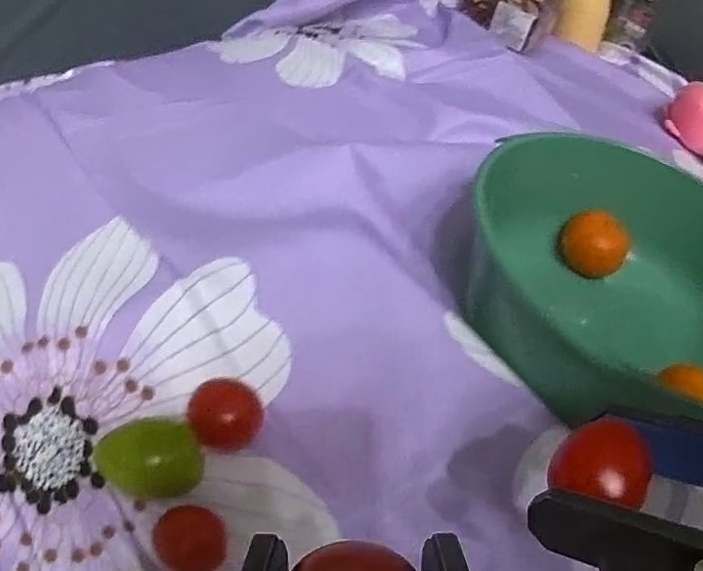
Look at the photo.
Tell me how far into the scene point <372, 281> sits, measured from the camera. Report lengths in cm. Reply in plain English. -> The depth is 29.6cm.
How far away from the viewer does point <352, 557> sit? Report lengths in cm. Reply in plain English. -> About 10.3cm from the camera.
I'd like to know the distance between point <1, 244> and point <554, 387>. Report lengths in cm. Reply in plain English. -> That's roughly 30.5cm.
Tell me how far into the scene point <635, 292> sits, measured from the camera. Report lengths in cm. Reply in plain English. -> The depth is 36.0cm.
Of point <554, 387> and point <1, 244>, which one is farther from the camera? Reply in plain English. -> It's point <1, 244>.
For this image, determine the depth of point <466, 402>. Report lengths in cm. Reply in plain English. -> I'd say 25.4cm.
